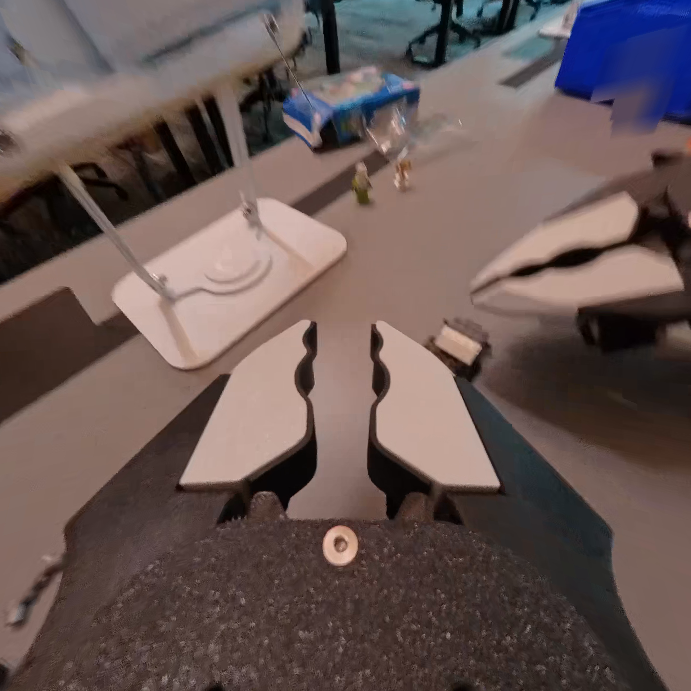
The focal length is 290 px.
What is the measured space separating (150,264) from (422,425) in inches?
14.73

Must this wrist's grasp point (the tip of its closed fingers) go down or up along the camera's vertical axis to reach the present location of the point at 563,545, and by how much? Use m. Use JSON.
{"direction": "down", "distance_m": 0.046}

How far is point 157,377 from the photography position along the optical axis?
0.844 feet

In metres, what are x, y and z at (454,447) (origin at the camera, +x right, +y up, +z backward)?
(0.027, -0.025, -0.071)

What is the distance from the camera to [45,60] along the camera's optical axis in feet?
0.470

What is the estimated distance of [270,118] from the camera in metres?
2.251

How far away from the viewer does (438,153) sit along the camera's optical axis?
16.96 inches

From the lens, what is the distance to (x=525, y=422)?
213 millimetres

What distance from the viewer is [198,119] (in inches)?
60.98

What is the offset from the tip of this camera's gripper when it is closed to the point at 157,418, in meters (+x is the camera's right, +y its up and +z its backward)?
(-0.152, -0.069, -0.093)

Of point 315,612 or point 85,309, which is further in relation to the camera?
point 85,309

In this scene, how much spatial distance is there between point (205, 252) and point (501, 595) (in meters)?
0.378

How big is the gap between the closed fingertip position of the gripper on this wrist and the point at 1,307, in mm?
419

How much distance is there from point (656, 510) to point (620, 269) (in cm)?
15.2

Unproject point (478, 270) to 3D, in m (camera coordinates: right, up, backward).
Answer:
(0.137, 0.077, -0.298)

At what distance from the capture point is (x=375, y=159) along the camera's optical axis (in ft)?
1.427

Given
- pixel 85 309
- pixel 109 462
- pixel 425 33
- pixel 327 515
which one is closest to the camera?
pixel 327 515

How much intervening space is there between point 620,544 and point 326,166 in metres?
0.504

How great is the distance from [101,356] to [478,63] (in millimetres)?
914

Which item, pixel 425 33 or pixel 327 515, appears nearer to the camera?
pixel 327 515

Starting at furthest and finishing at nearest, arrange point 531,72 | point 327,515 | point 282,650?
1. point 531,72
2. point 327,515
3. point 282,650

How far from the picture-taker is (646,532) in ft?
0.568

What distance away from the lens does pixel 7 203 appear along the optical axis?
156.9 centimetres

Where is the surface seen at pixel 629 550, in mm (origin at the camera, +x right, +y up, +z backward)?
(166, -120, -169)

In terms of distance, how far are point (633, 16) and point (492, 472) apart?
0.724 meters

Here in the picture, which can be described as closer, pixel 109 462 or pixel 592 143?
pixel 109 462

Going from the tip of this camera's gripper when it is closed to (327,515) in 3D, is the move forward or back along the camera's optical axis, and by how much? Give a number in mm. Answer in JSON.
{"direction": "forward", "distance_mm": 47}
